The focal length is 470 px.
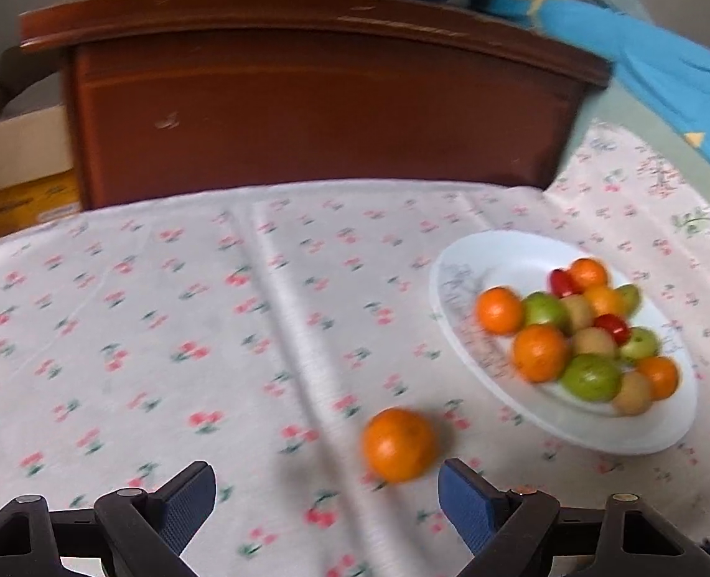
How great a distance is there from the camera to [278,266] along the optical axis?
293 mm

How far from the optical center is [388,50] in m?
0.32

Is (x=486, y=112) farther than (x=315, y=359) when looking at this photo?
Yes

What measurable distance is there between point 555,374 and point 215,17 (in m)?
0.29

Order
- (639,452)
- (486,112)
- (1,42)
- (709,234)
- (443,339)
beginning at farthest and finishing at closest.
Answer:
1. (1,42)
2. (486,112)
3. (709,234)
4. (443,339)
5. (639,452)

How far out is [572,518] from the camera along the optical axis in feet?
0.28

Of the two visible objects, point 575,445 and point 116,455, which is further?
point 575,445

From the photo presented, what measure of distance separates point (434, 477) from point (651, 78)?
1.317 ft

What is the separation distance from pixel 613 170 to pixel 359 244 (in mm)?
270

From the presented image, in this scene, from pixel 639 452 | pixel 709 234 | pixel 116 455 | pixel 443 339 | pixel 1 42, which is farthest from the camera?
pixel 1 42

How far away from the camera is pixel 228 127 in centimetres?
31.5

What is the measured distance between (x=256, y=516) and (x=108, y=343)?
0.13 metres

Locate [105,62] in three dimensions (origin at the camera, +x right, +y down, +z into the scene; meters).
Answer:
(-0.158, -0.155, 0.247)

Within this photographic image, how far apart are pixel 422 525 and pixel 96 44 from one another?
32.9 cm

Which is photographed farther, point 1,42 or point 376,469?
point 1,42

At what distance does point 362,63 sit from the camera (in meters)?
0.32

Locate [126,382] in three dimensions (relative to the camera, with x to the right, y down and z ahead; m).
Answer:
(-0.113, 0.044, 0.207)

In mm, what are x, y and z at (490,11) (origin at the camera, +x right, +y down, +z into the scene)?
(178, -369, 515)

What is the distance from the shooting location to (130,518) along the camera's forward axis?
7.7cm

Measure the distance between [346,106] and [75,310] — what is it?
0.24 meters

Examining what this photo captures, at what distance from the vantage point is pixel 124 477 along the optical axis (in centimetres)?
16.8

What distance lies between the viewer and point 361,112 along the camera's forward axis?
1.138 ft

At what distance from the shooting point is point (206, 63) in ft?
0.91
